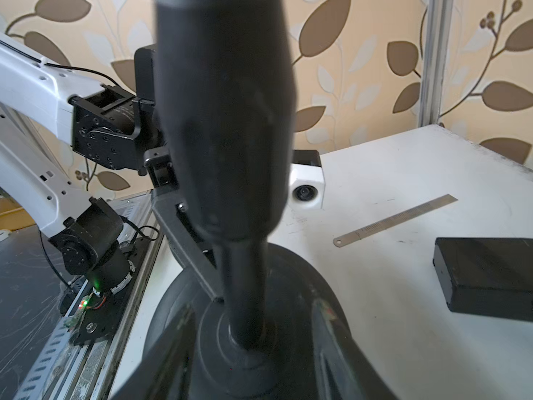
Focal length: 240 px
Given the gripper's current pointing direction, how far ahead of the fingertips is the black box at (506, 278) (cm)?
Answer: about 12.2 cm
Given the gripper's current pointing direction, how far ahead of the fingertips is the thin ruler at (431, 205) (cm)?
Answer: about 28.8 cm
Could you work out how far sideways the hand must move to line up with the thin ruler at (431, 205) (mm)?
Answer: right 302 mm
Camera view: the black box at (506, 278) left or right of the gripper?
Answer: right
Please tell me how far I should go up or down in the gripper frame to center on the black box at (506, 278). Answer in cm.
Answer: down 11.2 cm
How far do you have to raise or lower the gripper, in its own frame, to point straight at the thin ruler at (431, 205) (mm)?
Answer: down 134 mm
